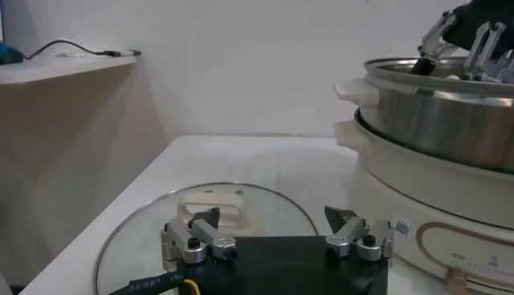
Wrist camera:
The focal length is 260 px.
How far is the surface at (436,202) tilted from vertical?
6°
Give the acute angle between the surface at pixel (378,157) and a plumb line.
7°
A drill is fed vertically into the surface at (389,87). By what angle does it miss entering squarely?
89°
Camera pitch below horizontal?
24°
